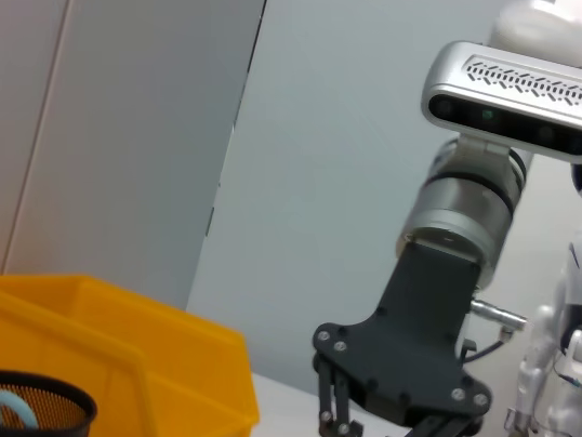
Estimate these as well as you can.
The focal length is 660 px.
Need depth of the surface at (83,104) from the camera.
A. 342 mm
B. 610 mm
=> B
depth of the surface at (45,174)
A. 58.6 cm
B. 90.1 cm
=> A
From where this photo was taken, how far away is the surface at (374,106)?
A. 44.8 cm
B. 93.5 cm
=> B
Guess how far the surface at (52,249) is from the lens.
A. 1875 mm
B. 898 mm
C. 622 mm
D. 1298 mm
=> C
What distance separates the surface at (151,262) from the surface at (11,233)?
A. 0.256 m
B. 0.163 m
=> A
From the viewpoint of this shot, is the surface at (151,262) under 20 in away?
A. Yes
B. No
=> B
